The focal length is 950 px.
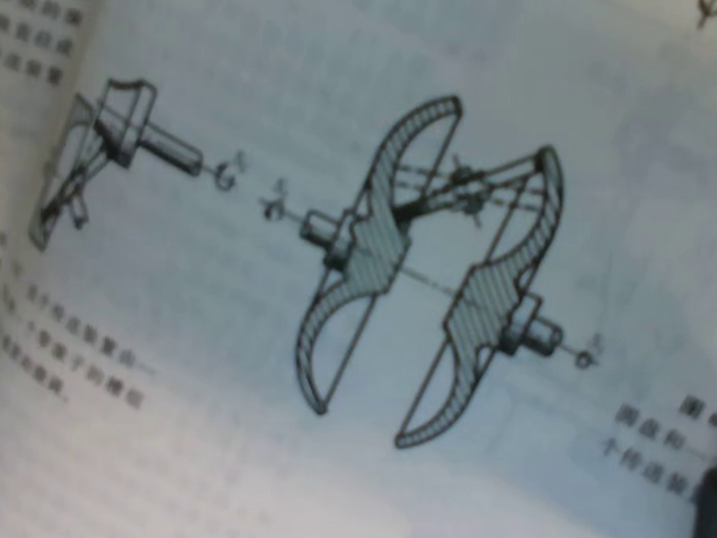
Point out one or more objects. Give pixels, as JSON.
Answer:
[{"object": "paper", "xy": [360, 82]}]

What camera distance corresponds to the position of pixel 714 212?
11.3 centimetres

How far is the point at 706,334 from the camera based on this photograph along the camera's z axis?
0.12m

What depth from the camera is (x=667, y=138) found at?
4.46 inches

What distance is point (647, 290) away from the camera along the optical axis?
0.379ft

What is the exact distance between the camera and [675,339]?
115mm

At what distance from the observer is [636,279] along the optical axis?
116 mm

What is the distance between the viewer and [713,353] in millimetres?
115

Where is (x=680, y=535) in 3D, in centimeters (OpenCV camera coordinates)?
(4.0, 3.3, 11.7)

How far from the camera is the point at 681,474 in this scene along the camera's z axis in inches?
4.58
